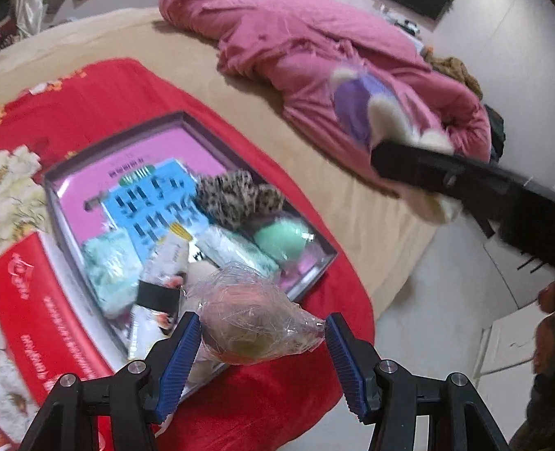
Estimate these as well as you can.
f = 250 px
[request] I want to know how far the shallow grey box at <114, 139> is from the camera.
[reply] 27.9 centimeters or so.
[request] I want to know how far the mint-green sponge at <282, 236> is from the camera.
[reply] 25.1 centimeters or so.
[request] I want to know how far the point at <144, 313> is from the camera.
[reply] 16.5 centimeters or so.
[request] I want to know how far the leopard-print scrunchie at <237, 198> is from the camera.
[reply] 23.6 centimeters or so.
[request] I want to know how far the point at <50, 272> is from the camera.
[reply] 12.3 centimeters or so.
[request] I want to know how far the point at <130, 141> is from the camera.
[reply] 30.0 centimeters or so.
